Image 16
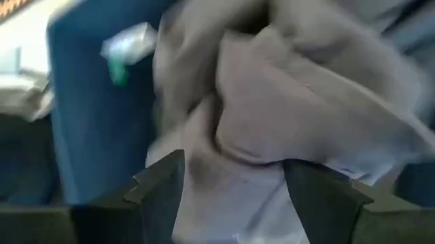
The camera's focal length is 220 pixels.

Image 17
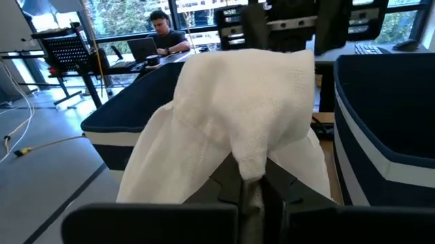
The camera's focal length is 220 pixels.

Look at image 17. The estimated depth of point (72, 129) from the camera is 3.195 meters.
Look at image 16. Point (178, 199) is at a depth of 0.091 meters.
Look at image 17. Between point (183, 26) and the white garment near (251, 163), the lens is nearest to the white garment near (251, 163).
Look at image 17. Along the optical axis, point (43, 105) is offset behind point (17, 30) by 0.720 meters.
